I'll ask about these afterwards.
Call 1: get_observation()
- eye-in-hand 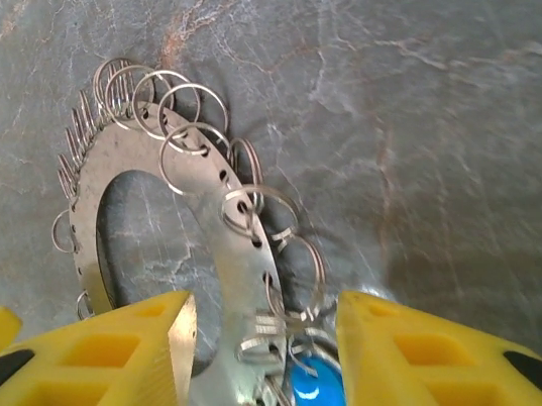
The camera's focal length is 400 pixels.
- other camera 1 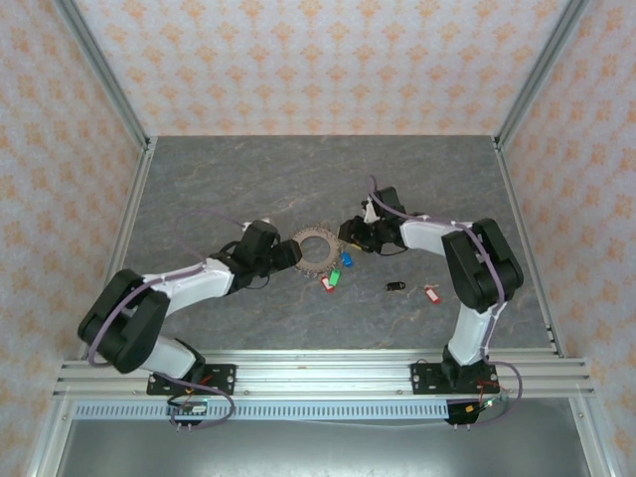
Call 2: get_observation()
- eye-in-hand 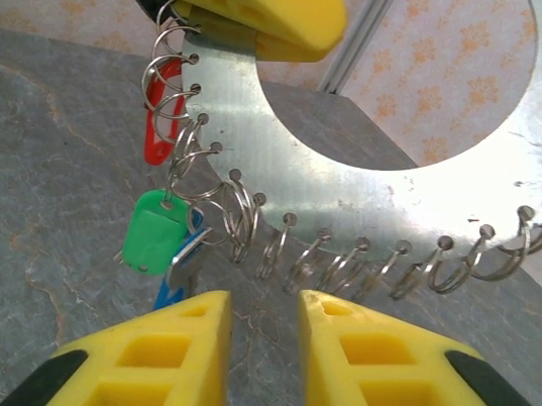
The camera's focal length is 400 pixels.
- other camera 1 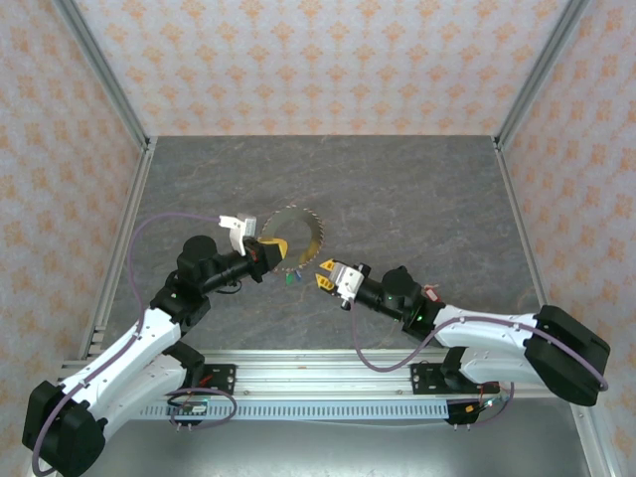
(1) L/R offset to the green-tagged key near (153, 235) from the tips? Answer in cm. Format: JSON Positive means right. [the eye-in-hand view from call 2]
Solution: {"right_cm": -4.1}
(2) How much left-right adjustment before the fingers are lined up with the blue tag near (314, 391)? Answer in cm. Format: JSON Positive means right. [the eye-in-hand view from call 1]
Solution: {"right_cm": 1.4}
